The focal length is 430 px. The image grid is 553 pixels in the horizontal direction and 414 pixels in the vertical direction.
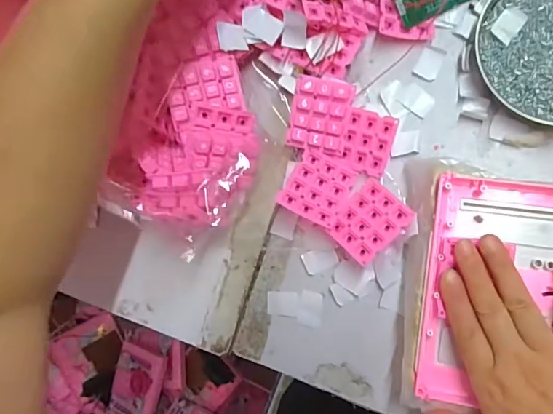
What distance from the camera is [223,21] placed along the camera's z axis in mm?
353

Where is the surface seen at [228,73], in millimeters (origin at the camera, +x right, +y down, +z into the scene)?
(-37, -107, 353)

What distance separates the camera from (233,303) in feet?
1.245

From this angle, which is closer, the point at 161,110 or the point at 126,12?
the point at 126,12

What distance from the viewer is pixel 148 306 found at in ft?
1.331

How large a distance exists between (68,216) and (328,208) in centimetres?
18.1

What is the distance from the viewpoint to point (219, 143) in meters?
0.339

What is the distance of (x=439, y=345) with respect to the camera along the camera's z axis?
308 millimetres

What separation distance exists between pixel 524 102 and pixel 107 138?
12.20 inches

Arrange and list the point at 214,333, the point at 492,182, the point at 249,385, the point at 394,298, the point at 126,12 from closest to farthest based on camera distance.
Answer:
1. the point at 126,12
2. the point at 492,182
3. the point at 394,298
4. the point at 214,333
5. the point at 249,385

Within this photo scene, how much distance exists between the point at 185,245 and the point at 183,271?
0.061 meters

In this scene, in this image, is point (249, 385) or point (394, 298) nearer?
point (394, 298)

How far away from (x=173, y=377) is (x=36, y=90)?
2.850ft

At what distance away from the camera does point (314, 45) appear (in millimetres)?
350

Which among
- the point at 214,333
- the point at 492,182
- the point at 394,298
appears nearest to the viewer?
the point at 492,182

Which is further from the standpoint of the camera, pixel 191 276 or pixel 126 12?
pixel 191 276

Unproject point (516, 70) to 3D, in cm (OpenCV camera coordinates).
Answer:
(19.7, -11.3, 32.9)

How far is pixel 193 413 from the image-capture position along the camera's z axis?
0.931 metres

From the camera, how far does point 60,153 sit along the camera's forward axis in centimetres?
25.0

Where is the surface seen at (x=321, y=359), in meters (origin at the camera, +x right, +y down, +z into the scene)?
(0.039, 0.129, 0.361)

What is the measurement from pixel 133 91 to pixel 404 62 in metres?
0.223

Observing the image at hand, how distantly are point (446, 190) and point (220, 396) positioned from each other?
804 mm

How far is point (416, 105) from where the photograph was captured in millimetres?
357
